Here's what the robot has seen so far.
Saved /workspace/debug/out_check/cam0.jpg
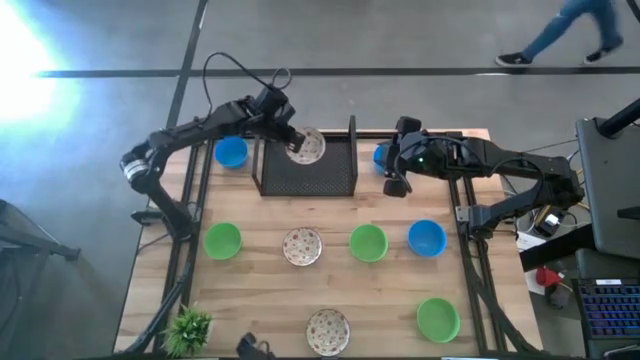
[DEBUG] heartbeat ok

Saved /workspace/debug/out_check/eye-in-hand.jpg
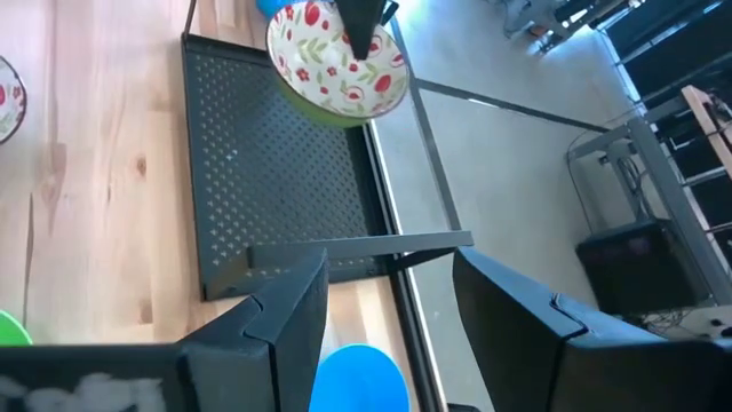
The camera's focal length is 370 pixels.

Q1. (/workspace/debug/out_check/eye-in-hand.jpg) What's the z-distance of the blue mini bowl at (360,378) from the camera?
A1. Depth: 394 mm.

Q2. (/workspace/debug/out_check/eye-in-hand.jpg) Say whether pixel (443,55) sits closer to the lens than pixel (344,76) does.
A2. no

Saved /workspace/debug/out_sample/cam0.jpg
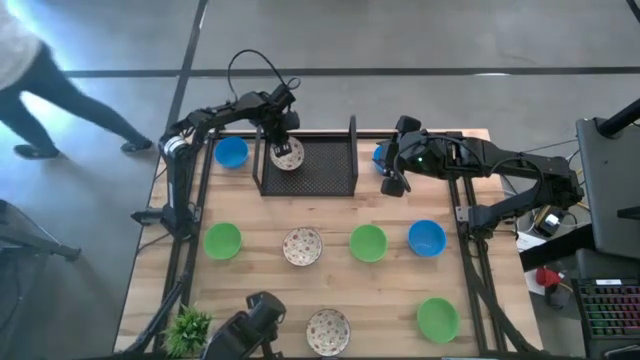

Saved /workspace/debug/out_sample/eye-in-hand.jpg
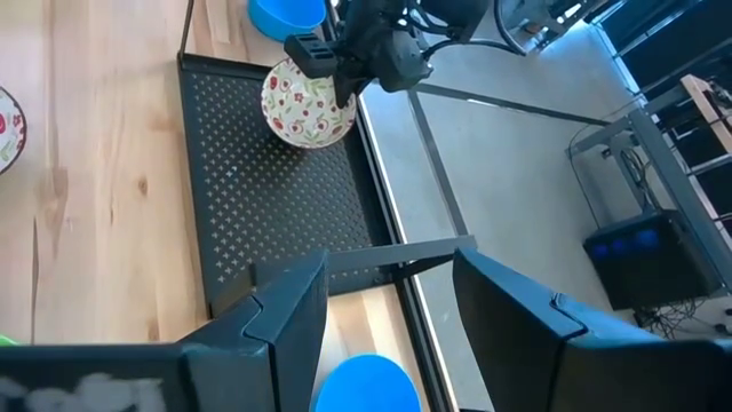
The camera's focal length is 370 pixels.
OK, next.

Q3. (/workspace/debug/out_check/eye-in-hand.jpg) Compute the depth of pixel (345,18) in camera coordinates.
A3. It's 319 mm away.

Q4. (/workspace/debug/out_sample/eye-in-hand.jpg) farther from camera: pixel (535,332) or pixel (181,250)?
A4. Pixel (181,250), I'd say.

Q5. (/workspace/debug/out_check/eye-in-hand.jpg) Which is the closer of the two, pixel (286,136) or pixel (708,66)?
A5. Going with pixel (286,136).

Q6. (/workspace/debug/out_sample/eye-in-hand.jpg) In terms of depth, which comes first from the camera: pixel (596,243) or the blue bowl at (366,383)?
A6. the blue bowl at (366,383)

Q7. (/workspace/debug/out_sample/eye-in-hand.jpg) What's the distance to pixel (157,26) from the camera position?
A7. It's 461 mm away.

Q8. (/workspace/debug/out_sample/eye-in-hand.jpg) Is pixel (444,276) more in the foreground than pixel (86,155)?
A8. no

